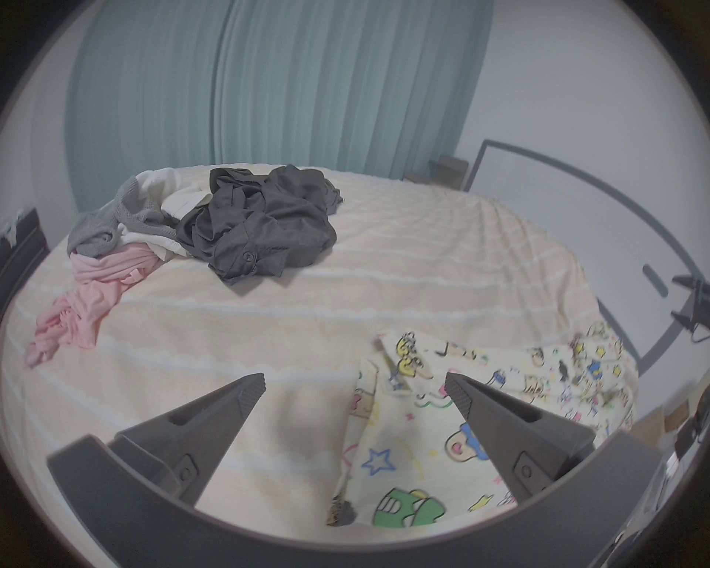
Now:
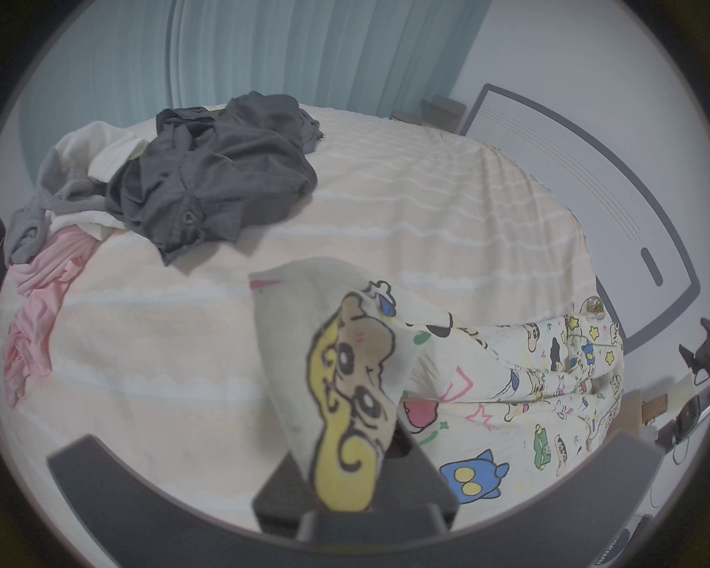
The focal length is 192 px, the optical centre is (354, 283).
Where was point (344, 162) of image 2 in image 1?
[358, 222]
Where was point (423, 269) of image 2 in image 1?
[416, 303]
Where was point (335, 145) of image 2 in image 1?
[352, 208]
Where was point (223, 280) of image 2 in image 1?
[266, 302]
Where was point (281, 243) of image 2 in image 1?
[309, 281]
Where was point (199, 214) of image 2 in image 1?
[255, 255]
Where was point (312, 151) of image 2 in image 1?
[334, 213]
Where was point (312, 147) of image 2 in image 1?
[333, 210]
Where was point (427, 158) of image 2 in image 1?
[431, 216]
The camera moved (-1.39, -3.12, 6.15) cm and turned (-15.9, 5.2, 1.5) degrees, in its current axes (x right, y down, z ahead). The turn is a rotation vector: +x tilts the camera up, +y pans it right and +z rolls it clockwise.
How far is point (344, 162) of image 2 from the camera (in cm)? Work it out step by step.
In image 1: (358, 222)
Lens distortion: too large to triangulate
Depth by eye ≈ 32.6 cm
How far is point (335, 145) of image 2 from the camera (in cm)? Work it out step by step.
In image 1: (352, 208)
Lens distortion: too large to triangulate
Depth by eye ≈ 37.6 cm
